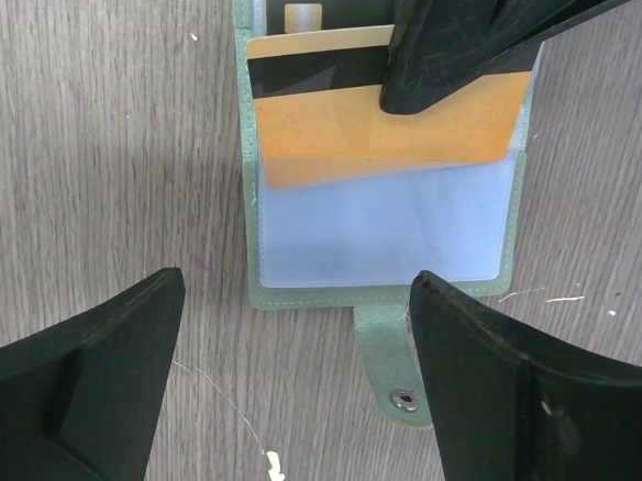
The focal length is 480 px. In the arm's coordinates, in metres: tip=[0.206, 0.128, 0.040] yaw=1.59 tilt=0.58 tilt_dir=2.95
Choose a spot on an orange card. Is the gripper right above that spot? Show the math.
Orange card: pixel (357, 119)
Going straight down, the gripper lands at: (284, 253)
Gap right in the image ≈ 0.023 m
Gap up in the image ≈ 0.049 m
Image right, in the arm's axes = (cos(yaw), sin(yaw)) = (cos(1.59), sin(1.59)) = (-0.019, 1.000)
Image up, in the arm's axes = (-sin(yaw), cos(yaw)) = (-1.000, -0.019)
Move = gap right × image right + gap up × image up = 0.023 × (-0.019, 1.000) + 0.049 × (-1.000, -0.019) = (-0.049, 0.022) m
New position = tip + move = (0.206, 0.128) + (-0.049, 0.022) = (0.157, 0.150) m
Length of the move = √((-0.049)² + 0.022²) = 0.054 m
Lined up (within 0.02 m)? 0.054 ≥ 0.02, so no
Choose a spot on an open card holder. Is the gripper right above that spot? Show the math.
Open card holder: pixel (316, 297)
Going straight down, the gripper lands at: (284, 253)
Gap right in the image ≈ 0.012 m
Gap up in the image ≈ -0.019 m
Image right, in the arm's axes = (cos(yaw), sin(yaw)) = (cos(1.59), sin(1.59)) = (-0.019, 1.000)
Image up, in the arm's axes = (-sin(yaw), cos(yaw)) = (-1.000, -0.019)
Move = gap right × image right + gap up × image up = 0.012 × (-0.019, 1.000) + (-0.019) × (-1.000, -0.019) = (0.019, 0.012) m
New position = tip + move = (0.206, 0.128) + (0.019, 0.012) = (0.225, 0.140) m
Length of the move = √(0.019² + 0.012²) = 0.022 m
Lined up (within 0.02 m)? 0.022 ≥ 0.02, so no
